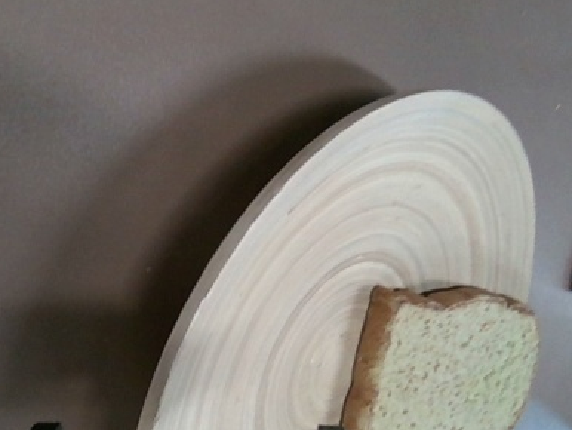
The bread located at <442, 381> is at a depth of 14 inches.
Between the surface at <14, 361> and the surface at <467, 288>, the one more in the foreground is the surface at <14, 361>.
Ranking the surface at <544, 245> and the surface at <227, 242> by depth, the farther comes out as the surface at <544, 245>.
From the lens, the surface at <480, 398> is about 15 inches away.
Measured point to point, the surface at <480, 398> and the surface at <227, 242> are 10 inches apart.
The depth of the surface at <550, 134> is 19 inches.
The camera is separated from the surface at <159, 315> by 9 inches.
Going straight from the surface at <544, 245> to the bread located at <442, 381> covers 10 inches.
